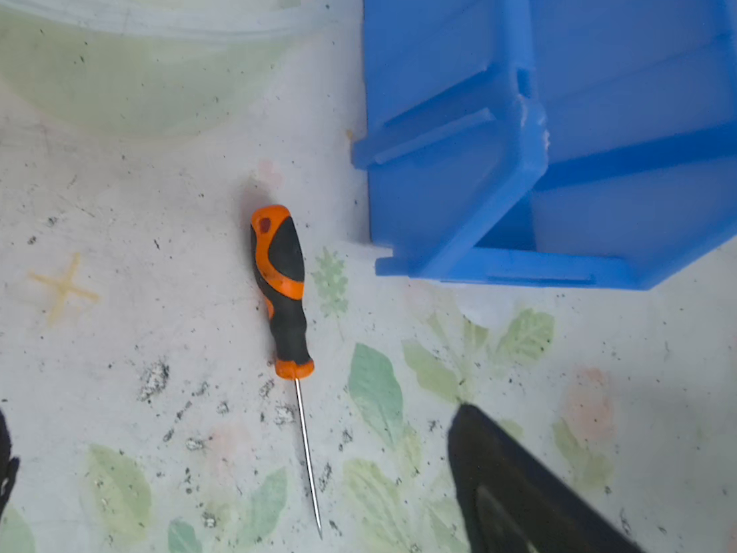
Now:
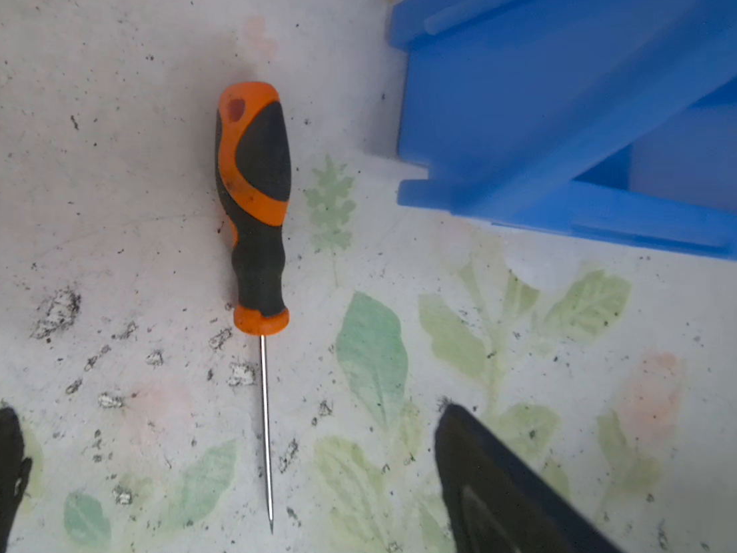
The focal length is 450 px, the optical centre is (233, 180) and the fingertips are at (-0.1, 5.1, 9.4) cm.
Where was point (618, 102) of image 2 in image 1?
[479, 207]
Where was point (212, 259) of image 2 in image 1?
[255, 329]
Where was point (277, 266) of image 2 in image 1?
[302, 328]
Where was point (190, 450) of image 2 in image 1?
[253, 478]
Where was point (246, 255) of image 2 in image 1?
[280, 321]
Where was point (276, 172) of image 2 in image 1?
[294, 263]
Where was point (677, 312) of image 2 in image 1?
[594, 335]
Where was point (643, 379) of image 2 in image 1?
[580, 390]
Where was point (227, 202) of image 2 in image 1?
[264, 286]
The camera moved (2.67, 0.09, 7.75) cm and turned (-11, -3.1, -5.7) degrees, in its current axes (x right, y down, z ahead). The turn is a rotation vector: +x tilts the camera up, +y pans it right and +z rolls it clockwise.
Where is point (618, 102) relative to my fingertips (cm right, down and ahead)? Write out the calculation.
Match in image 1: (479, 207)
Lens distortion: small
With the camera's turn undone = (479, 207) rotated by (11, 3.1, 5.7) degrees = (512, 146)
Parallax in x = 512 − 618 = -106 px
Pixels from centre = 512 − 233 = 279 px
Depth = (focal length × move right − pixels from centre × move ahead) / parallax = (450 × 2.67 − 279 × 7.75) / (-106) = (1201.5 − 2162.25) / (-106) = -960.75 / (-106) = 9.1 cm
Right of the camera = (x − centre x) × depth / focal length = (618 − 233) × 9.1 / 450 = 7.8 cm
Down from the camera = (y − centre y) × depth / focal length = (102 − 180) × 9.1 / 450 = -1.6 cm
Offset = (right, down, depth) − fingertips = (7.8, -1.6, 9.1) − (-0.1, 5.1, 9.4) = (7.9, -6.7, -0.3) cm
Between the fingers? no
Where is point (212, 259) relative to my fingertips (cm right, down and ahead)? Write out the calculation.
Match in image 1: (255, 329)
Lens distortion: small
With the camera's turn undone = (255, 329) rotated by (11, 3.1, 5.7) degrees = (268, 241)
Parallax in x = 268 − 212 = 56 px
Pixels from centre = 268 − 233 = 35 px
Depth = (focal length × move right − pixels from centre × move ahead) / parallax = (450 × 2.67 − 35 × 7.75) / 56 = (1201.5 − 271.25) / 56 = 930.25 / 56 = 16.6 cm
Right of the camera ≈ -0.8 cm
Down from the camera ≈ 2.7 cm
Offset = (right, down, depth) − fingertips = (-0.8, 2.7, 16.6) − (-0.1, 5.1, 9.4) = (-0.7, -2.4, 7.2) cm
Between the fingers? no
